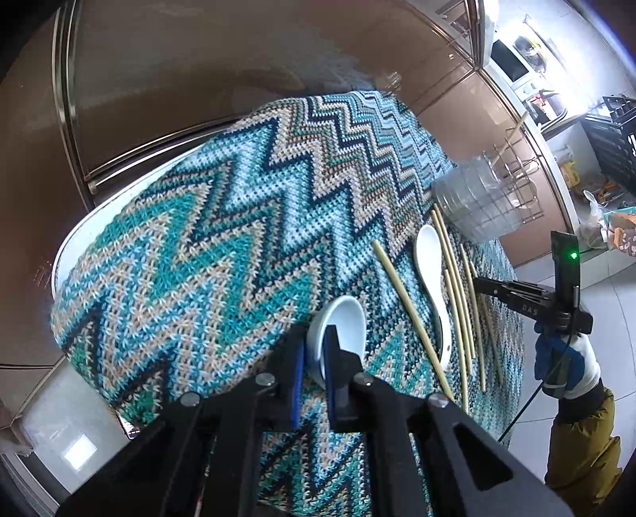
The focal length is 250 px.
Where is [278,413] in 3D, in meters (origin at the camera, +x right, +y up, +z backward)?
(-0.011, -0.043, -0.063)

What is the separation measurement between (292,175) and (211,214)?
0.067 m

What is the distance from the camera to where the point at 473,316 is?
0.248 meters

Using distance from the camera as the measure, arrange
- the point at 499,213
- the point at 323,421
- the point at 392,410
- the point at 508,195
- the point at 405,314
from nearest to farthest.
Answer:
the point at 392,410 → the point at 323,421 → the point at 405,314 → the point at 508,195 → the point at 499,213

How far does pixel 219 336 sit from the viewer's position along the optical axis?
10.3 cm

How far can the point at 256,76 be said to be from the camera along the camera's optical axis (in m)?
0.164

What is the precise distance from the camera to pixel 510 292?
0.691 feet

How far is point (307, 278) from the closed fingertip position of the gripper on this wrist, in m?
0.030

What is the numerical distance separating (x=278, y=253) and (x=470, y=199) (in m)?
0.253

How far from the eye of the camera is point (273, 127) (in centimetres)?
15.9

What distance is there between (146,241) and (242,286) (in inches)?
2.10

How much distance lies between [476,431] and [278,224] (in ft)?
0.443

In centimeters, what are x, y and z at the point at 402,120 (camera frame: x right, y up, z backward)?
(15.6, 25.9, -35.4)

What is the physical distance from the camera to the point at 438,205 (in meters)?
0.284

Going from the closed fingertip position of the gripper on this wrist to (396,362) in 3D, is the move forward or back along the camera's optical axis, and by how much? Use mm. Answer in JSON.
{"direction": "forward", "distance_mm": 25}

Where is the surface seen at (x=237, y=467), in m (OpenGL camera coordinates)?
(-0.017, -0.044, -0.038)

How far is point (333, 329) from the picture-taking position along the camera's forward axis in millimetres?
114

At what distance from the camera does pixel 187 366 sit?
9.1 cm

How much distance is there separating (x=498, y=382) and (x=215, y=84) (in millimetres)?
479

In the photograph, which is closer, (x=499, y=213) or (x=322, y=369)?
(x=322, y=369)

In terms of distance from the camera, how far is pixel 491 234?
289mm

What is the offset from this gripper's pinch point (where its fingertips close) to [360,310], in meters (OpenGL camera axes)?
(0.027, 0.011, -0.007)

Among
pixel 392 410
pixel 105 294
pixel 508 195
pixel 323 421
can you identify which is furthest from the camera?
pixel 508 195

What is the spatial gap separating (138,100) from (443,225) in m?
0.324

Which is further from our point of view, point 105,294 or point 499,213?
point 499,213

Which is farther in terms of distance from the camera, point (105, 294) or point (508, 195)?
point (508, 195)

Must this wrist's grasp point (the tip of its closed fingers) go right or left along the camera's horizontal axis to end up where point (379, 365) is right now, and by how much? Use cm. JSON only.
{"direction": "right", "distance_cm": 4.2}
